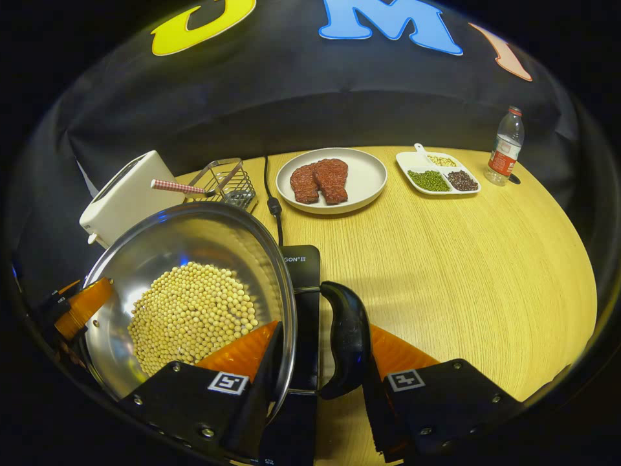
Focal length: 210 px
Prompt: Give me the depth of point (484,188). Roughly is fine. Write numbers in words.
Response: thirteen inches

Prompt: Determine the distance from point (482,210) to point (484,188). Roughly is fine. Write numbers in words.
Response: four inches

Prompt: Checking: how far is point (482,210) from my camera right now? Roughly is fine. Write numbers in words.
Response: eleven inches

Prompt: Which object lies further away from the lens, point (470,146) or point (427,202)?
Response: point (470,146)

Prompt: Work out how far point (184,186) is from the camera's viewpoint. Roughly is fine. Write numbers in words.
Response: eleven inches

